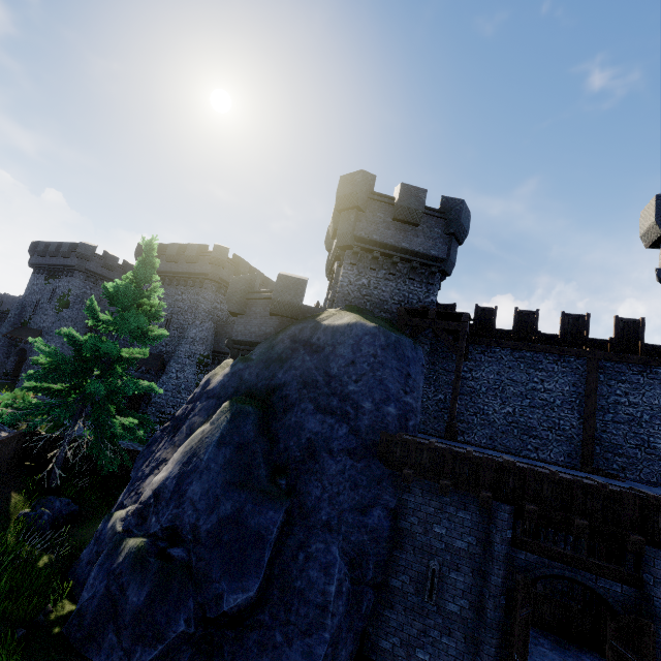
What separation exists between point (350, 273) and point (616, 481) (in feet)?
40.1

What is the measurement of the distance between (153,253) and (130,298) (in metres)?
2.70

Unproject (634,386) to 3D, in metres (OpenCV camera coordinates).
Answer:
(12.65, 2.34, 13.74)

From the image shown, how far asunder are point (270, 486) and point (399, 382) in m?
5.29

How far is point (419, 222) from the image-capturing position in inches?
634

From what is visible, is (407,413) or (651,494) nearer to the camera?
(651,494)

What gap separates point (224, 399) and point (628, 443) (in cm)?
1609

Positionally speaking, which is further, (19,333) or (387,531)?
(19,333)

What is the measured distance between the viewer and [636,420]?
13445mm

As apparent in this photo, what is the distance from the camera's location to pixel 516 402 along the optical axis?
49.7 ft

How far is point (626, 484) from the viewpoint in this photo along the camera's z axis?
9.73m

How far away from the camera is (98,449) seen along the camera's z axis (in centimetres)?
1288

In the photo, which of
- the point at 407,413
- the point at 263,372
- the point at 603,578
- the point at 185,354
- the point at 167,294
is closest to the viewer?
the point at 603,578

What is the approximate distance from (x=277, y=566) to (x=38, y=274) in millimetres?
49268

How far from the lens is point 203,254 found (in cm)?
3020

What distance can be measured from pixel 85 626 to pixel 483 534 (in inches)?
392

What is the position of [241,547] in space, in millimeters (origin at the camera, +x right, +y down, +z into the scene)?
(-2243, 5458, 8297)

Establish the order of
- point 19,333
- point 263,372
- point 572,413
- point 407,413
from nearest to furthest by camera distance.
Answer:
1. point 407,413
2. point 263,372
3. point 572,413
4. point 19,333

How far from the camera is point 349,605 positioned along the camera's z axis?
8578 mm

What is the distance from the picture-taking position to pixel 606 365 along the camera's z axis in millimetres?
14266

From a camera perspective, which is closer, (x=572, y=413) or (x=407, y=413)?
(x=407, y=413)

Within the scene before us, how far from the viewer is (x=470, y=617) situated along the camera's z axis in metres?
8.30

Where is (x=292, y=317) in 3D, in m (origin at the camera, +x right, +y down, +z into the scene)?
(-1.69, -0.58, 14.78)
